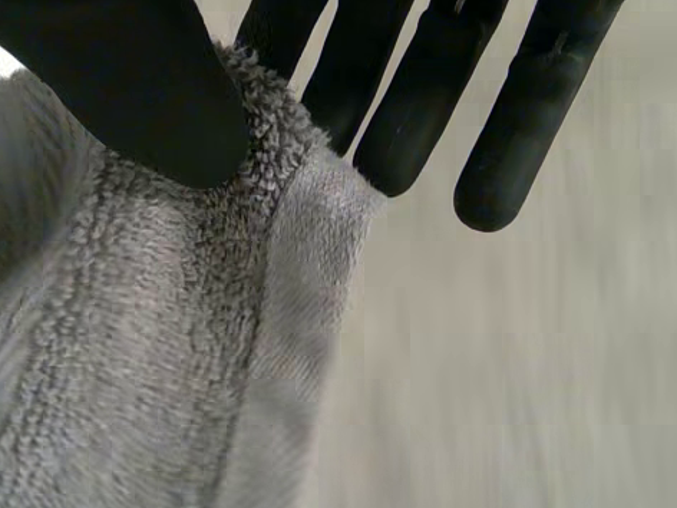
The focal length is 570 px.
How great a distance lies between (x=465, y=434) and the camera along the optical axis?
562 millimetres

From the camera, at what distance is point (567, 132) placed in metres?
0.572

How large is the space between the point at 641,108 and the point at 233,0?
0.465 metres

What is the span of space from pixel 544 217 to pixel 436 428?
233 mm

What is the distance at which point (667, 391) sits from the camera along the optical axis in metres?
0.535

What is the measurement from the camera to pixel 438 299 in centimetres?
57.8

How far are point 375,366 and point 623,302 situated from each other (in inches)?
9.63

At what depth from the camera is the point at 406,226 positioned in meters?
0.591

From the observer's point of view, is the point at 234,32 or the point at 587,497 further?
the point at 234,32

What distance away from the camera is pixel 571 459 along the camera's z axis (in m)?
0.544

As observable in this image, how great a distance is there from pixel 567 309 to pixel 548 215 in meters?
0.092

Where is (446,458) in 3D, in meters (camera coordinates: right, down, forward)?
(0.104, 0.196, 0.563)

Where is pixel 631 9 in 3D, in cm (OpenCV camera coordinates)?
(30.0, -25.1, 57.1)

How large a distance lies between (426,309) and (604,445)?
0.658 ft

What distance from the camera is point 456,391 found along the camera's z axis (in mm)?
567

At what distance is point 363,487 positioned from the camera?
0.574 meters

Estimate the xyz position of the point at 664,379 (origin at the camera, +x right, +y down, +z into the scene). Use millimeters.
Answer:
(298, 114, 536)

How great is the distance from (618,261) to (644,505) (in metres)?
0.218

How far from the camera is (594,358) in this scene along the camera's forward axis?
1.798ft
